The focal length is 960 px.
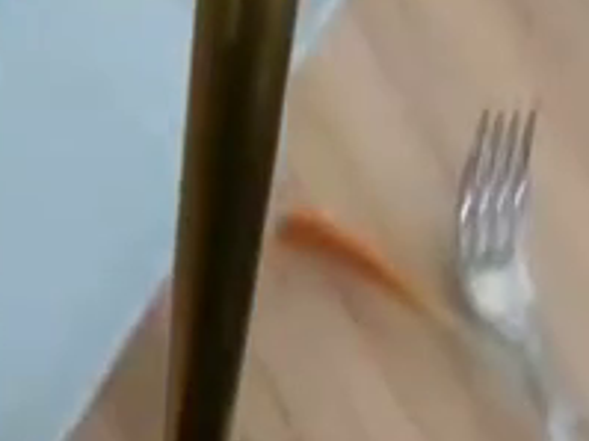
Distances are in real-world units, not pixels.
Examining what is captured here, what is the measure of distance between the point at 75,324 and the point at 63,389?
0.02m

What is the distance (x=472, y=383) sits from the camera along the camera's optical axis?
31.4 centimetres

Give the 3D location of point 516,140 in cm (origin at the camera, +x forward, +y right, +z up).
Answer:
(35.9, 7.3, 2.6)

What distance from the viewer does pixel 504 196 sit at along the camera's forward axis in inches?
13.68

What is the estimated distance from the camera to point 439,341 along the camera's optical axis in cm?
31.4

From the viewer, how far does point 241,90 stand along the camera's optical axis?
0.07 meters

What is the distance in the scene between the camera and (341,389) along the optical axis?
0.962ft

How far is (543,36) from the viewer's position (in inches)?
15.08

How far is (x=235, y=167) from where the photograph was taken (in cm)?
7.3

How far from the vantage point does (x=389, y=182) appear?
1.079ft

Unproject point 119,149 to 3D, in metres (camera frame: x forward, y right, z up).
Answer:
(0.286, -0.053, 0.021)

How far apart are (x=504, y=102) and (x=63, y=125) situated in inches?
6.36

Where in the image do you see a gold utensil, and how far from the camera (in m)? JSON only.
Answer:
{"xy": [235, 128], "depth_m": 0.071}
